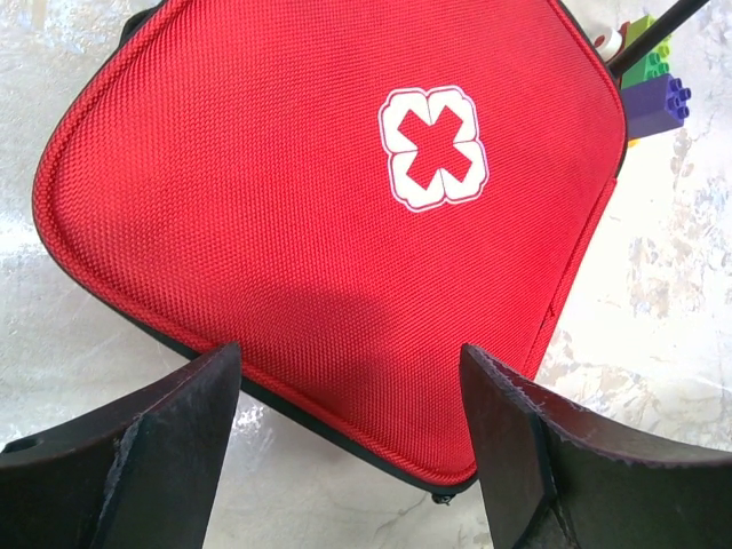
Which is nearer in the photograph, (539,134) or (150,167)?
(150,167)

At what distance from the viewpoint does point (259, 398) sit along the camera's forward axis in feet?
0.53

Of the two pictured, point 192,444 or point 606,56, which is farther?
point 606,56

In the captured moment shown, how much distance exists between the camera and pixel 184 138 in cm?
14.4

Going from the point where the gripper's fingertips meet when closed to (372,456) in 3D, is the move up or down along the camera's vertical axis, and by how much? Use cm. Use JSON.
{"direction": "down", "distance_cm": 4.9}

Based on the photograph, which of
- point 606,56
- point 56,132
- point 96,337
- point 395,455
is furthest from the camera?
point 606,56

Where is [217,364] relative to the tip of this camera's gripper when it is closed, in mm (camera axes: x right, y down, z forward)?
(-35, 0, -25)

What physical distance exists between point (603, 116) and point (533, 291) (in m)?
0.12

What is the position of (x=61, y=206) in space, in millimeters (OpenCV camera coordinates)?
(-91, -21, 128)

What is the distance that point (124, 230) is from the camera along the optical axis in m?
0.14

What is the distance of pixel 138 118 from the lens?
0.14 m

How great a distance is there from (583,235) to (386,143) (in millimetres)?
131

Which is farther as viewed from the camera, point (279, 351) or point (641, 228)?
point (641, 228)

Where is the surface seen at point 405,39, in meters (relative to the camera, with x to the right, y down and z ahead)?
(0.014, -0.103, 0.191)

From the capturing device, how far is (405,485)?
0.967ft

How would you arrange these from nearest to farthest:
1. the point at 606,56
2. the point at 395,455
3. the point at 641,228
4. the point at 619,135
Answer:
the point at 395,455
the point at 619,135
the point at 606,56
the point at 641,228

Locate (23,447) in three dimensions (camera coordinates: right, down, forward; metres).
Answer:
(-0.054, 0.026, 0.069)

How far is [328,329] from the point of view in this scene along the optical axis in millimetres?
167

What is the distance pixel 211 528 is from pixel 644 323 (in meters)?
0.41

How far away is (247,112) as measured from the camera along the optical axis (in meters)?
0.16

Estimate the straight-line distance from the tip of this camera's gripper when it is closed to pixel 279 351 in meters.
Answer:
0.03

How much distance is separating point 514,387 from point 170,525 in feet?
0.27

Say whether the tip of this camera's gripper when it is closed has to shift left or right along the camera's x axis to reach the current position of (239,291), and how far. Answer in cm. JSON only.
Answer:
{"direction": "left", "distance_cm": 3.7}

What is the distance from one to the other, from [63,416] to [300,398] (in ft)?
0.42

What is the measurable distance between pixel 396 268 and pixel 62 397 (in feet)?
0.55

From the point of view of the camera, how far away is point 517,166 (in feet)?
0.72

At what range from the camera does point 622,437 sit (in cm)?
7.3
